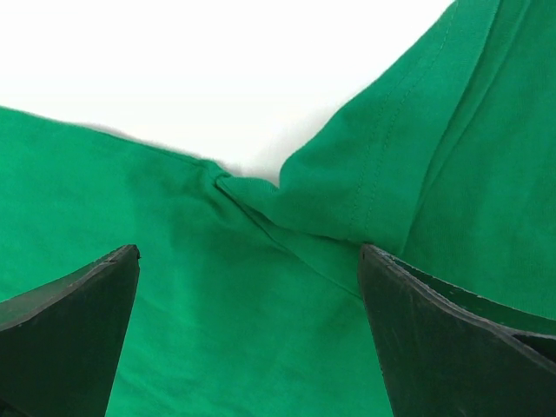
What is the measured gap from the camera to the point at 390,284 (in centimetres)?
11.7

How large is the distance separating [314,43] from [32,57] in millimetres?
154

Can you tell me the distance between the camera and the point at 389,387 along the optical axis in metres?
0.12

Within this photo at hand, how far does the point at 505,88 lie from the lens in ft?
0.49

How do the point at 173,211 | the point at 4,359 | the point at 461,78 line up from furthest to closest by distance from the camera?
the point at 173,211 → the point at 461,78 → the point at 4,359

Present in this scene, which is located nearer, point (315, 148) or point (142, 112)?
point (315, 148)

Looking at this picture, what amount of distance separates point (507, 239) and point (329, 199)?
0.225 feet

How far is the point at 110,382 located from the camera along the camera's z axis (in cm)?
11.6

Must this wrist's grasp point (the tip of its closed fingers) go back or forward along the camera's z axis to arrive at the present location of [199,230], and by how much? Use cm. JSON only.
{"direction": "forward", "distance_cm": 2.3}

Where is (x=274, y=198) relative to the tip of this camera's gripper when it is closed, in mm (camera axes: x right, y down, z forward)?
(10, -22, 13)

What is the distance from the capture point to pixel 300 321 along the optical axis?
0.16 meters

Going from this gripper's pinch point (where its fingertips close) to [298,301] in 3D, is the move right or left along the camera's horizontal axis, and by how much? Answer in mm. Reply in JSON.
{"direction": "right", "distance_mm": 21}

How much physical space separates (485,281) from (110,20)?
0.692 feet

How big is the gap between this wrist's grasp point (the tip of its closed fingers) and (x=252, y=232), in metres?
0.02

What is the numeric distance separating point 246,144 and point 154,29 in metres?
0.08

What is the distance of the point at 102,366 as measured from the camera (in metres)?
0.11

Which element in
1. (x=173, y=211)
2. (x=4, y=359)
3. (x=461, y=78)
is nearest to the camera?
(x=4, y=359)

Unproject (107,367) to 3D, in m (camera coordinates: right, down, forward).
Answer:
(-0.054, 0.050, 0.113)

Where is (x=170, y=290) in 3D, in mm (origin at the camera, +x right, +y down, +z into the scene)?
(-51, 39, 175)

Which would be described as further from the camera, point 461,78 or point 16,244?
point 16,244

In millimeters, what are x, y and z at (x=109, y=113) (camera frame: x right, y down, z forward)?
(-86, -49, 185)

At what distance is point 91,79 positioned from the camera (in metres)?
0.19

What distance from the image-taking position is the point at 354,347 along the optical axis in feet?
0.52

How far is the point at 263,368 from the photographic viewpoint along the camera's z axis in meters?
0.17

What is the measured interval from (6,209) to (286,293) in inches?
6.31

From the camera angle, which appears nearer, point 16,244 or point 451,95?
point 451,95

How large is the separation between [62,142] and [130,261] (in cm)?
9.6
